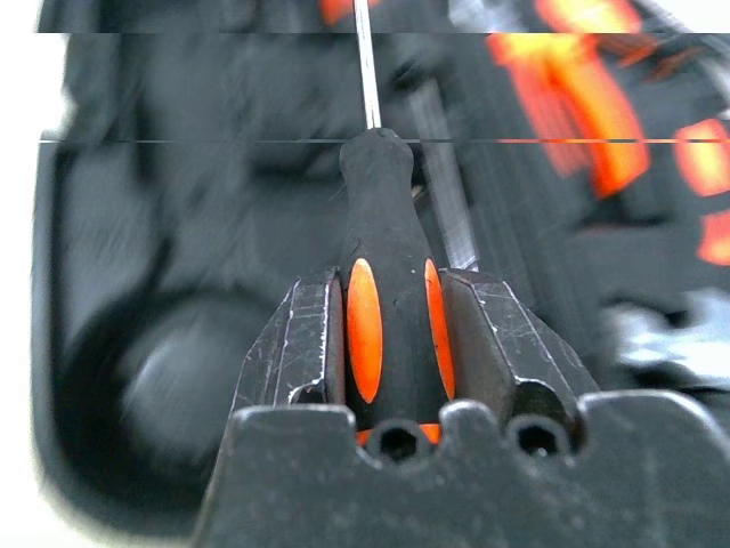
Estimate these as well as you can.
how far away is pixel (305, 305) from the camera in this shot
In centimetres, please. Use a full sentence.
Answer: From the lens, pixel (305, 305) is about 7.7 centimetres away.
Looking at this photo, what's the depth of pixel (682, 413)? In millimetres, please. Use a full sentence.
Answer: From where the picture was taken, pixel (682, 413) is about 47 millimetres away.
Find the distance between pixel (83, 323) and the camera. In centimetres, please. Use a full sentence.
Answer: From the lens, pixel (83, 323) is about 11.3 centimetres away.
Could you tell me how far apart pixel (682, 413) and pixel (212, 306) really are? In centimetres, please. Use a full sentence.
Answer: The 3D distance between pixel (682, 413) and pixel (212, 306) comes to 10.4 centimetres.
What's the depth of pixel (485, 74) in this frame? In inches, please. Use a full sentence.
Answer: Pixel (485, 74) sits 7.3 inches from the camera.
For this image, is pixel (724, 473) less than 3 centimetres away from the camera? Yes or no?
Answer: no
